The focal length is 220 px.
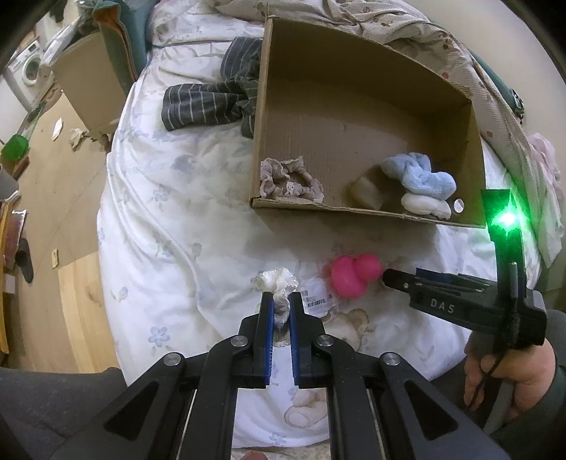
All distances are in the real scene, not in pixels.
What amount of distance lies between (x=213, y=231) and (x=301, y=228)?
91 millimetres

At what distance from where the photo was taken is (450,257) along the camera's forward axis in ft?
0.844

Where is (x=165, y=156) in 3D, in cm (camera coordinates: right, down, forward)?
(-14.2, -10.4, 22.9)

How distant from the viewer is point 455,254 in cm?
26.0

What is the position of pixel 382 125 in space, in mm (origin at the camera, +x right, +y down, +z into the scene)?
(143, -162, 251)

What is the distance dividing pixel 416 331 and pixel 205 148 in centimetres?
34.8

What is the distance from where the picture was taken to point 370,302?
0.221 m

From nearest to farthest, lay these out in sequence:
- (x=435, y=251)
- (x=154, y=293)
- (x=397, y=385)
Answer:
(x=397, y=385) < (x=154, y=293) < (x=435, y=251)

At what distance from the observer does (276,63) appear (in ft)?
0.633

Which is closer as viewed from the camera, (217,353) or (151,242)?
(217,353)

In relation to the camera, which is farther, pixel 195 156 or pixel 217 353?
pixel 195 156

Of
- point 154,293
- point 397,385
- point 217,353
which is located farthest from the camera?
point 154,293

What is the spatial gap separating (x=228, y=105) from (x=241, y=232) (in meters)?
0.180

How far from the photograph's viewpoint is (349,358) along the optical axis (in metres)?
0.062

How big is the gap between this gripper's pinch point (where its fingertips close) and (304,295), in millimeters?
71

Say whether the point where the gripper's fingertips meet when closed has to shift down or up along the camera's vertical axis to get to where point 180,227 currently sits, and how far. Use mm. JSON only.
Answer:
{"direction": "up", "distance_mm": 49}

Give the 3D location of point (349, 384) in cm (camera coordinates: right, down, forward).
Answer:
(1.9, 4.1, 5.0)

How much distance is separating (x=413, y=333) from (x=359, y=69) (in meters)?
0.328

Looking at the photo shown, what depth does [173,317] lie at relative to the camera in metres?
0.184

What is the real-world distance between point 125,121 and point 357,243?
0.379 metres

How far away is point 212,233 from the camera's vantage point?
0.213 metres

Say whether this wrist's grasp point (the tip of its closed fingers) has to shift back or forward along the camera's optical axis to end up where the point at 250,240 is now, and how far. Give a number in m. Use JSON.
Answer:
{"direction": "forward", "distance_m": 0.085}

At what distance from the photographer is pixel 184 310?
0.188 metres

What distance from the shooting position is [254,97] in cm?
23.1

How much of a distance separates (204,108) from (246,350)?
0.940 feet

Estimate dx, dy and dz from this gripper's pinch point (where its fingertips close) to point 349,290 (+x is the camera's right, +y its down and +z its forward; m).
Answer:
(0.065, 0.012, 0.064)
